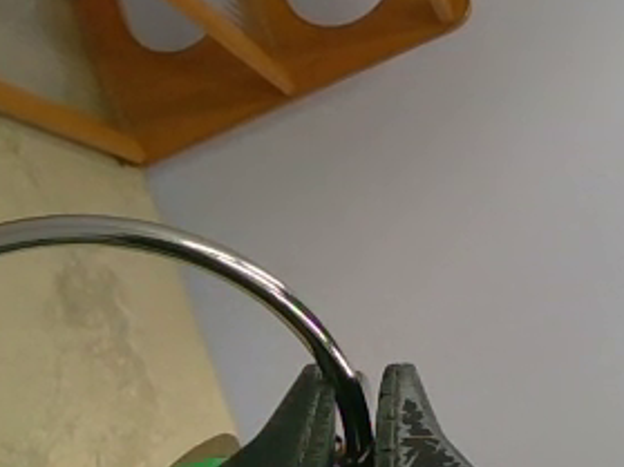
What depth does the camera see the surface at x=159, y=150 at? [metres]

0.718

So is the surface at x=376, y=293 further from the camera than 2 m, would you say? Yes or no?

No

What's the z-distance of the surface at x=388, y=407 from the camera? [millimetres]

120

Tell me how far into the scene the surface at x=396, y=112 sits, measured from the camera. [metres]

0.737

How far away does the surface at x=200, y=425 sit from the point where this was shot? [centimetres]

67.8

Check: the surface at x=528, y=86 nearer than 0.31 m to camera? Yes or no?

No

